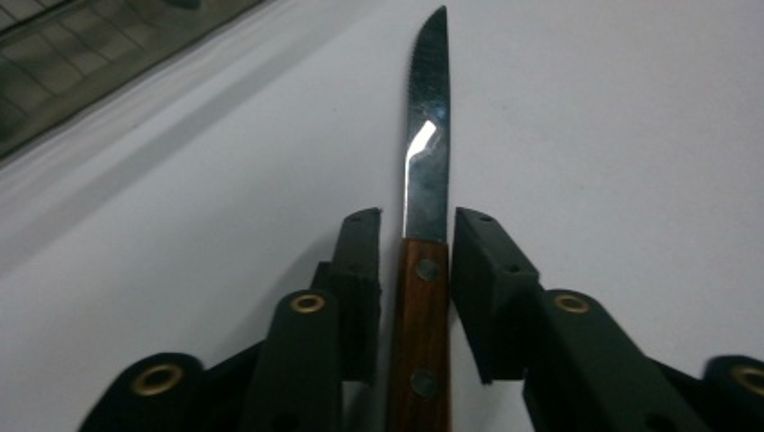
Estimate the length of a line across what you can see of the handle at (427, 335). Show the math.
Real size ~ 1.2 cm
Edges: (393, 335), (447, 335)
Size in the image = 447 - 393 = 54 px
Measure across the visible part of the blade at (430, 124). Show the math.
Real size ~ 1.3 cm
Edges: (409, 123), (448, 125)
Size in the image = sqrt((448 - 409)**2 + (125 - 123)**2) = 39 px
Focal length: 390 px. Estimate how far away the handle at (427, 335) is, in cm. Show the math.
Distance = focal length * real size / size in the image = 390 * 1.2 / 54 = 8.7 cm
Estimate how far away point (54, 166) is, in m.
0.117
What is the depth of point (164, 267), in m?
0.106
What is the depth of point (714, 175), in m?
0.136
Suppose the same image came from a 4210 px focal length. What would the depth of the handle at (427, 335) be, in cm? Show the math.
Distance = focal length * real size / size in the image = 4210 * 1.2 / 54 = 93.6 cm
